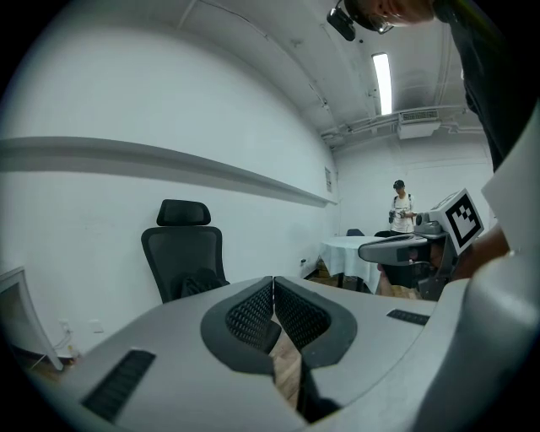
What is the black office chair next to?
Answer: The white wall
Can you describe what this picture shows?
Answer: A fisheye view over a gripper with dark textured fingers shows a white room with a black office chair, a table with a pale cloth, a person standing at the back and another person close by on the right.
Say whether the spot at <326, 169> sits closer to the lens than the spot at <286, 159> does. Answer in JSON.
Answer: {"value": false}
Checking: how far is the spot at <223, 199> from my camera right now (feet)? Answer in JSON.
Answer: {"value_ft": 3.2}
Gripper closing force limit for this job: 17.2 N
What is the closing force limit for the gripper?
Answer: 17.2 N
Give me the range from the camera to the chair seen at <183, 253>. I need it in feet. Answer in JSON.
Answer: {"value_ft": 2.2}
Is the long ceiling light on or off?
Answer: The ceiling light is on.
